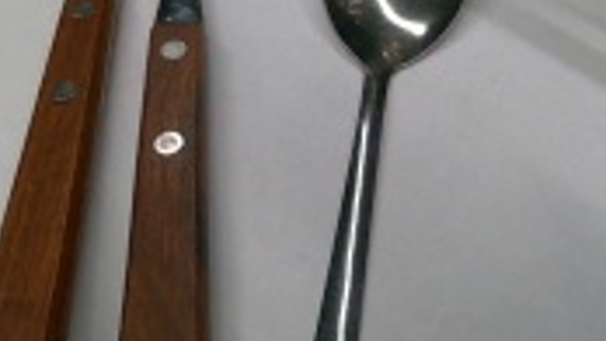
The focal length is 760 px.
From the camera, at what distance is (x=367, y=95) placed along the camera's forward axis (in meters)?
0.168

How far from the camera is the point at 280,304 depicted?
0.464 ft

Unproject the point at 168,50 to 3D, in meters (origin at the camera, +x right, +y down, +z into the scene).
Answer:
(-0.030, -0.027, 0.167)

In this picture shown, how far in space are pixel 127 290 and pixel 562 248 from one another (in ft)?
0.264

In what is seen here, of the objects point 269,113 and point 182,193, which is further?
point 269,113

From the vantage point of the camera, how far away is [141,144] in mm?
153

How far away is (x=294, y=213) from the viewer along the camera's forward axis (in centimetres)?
15.3

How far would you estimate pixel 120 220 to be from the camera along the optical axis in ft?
0.499

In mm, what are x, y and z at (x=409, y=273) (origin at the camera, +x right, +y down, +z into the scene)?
(19, 19, 145)

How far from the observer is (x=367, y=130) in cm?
16.3

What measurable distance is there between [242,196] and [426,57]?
0.056 m

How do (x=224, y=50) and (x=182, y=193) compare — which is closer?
(x=182, y=193)

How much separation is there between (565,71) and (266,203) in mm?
74

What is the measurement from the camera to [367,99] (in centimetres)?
16.8

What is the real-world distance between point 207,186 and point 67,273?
0.034 meters

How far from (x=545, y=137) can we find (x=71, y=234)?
9.8 centimetres

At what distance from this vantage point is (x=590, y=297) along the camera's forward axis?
0.141 m

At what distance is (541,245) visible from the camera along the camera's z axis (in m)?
0.147

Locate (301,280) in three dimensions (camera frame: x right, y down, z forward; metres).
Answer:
(-0.001, 0.020, 0.144)

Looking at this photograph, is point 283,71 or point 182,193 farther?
point 283,71
